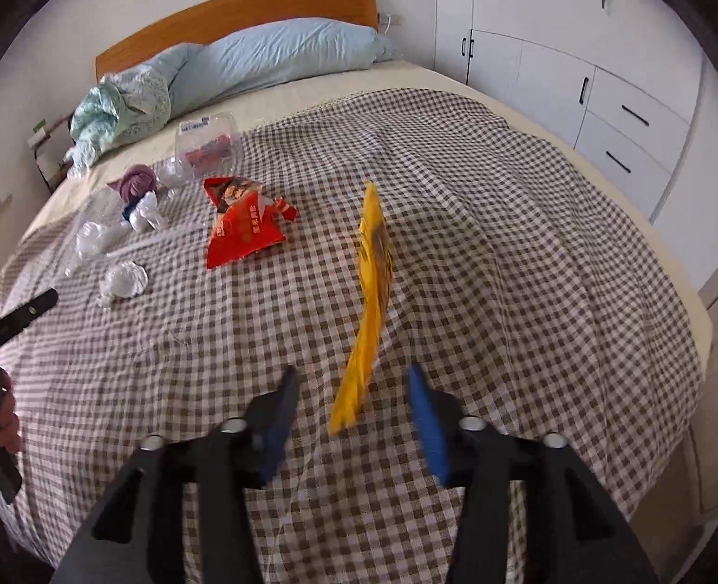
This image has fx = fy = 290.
### Of the spot at <355, 242> and the spot at <316, 519>, which lies nearer to the camera?
The spot at <316, 519>.

### What's the camera depth reading for the spot at <479, 336>? Use millimeters.
214 mm.

### Which is the more faraway one, the spot at <590, 339> or the spot at <419, 102>?
The spot at <419, 102>.

### Please tell me the depth of the spot at <269, 384> as seen from the camera. Use millimeters.
199 mm.

### Please tell me the depth of the spot at <324, 493> as seen from the camera. Use millimeters.
146 mm.

### How far apart are the spot at <324, 493> and the spot at <590, 339> in real space, point to point? Use millimeters.
255 mm.

### If you measured straight from the spot at <419, 102> to the spot at <316, 519> with a ruler, what would you get? Use millimeters.
689 mm.

